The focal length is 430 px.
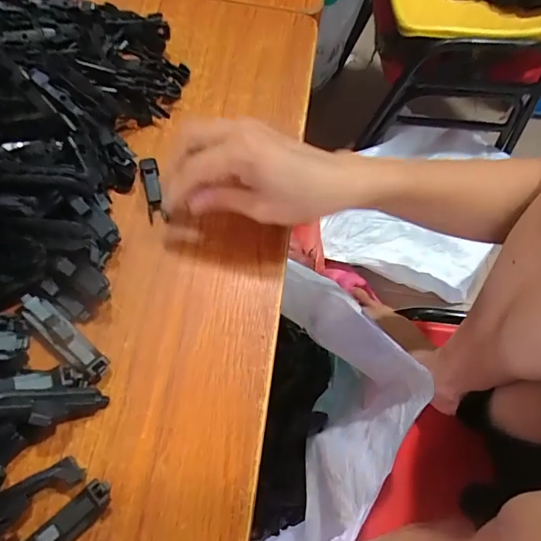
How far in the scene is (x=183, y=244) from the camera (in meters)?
0.330

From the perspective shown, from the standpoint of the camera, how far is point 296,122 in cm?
38.2

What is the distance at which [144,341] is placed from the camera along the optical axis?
0.299 meters

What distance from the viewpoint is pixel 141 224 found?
13.10 inches

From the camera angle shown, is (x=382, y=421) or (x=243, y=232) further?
(x=382, y=421)

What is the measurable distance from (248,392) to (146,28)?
327 millimetres

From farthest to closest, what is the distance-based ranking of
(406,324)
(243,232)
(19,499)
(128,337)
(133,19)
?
(406,324), (133,19), (243,232), (128,337), (19,499)

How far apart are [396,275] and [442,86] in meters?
0.370

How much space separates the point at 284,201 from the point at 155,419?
16.4 cm

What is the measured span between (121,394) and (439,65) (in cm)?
77.5

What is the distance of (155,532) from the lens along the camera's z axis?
0.835ft

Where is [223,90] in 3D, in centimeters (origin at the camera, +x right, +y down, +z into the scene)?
(-4.3, -16.4, 39.4)

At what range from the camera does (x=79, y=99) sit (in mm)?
330

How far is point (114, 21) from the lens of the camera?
39.1cm

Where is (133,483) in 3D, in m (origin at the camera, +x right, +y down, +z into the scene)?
(-0.083, 0.130, 0.264)

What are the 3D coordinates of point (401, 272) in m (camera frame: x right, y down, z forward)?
(0.263, 0.003, 0.872)

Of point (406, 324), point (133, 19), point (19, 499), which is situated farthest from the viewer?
point (406, 324)

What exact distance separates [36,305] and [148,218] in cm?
9.9

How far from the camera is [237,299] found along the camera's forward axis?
0.314 meters

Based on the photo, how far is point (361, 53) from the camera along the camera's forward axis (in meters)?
1.235

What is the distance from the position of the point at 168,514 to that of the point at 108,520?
0.035 m

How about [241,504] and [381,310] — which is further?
[381,310]

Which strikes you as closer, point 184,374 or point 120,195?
point 184,374
